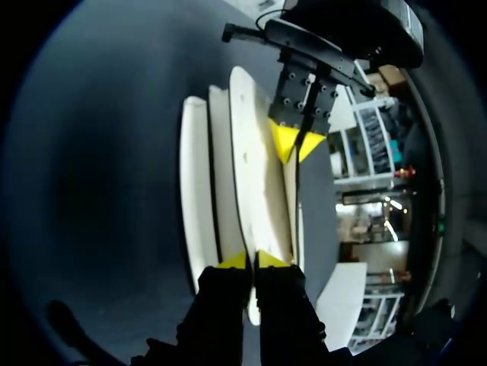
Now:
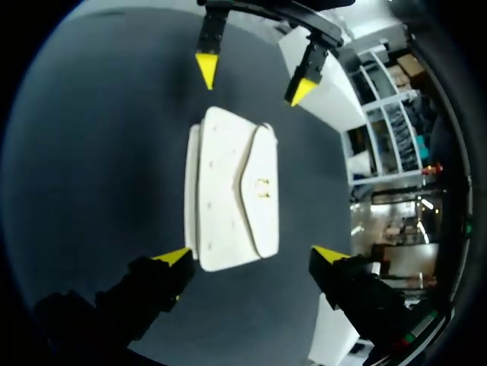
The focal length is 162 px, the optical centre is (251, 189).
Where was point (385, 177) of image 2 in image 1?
[356, 178]
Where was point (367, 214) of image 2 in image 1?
[334, 213]
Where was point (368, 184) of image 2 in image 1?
[338, 185]
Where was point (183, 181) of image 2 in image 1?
[177, 182]
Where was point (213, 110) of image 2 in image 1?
[240, 76]
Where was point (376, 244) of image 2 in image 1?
[343, 242]
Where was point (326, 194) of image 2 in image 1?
[319, 197]
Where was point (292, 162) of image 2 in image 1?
hidden
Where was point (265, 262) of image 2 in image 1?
hidden
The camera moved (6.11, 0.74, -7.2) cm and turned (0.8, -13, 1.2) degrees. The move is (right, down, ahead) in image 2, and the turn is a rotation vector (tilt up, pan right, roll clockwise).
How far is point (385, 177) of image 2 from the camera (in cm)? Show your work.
Match in image 1: (356, 178)
Lens distortion: too large to triangulate
Depth ≈ 163.7 cm
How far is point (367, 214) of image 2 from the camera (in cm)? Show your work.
Match in image 1: (334, 213)
Lens distortion: too large to triangulate
Depth ≈ 310.4 cm
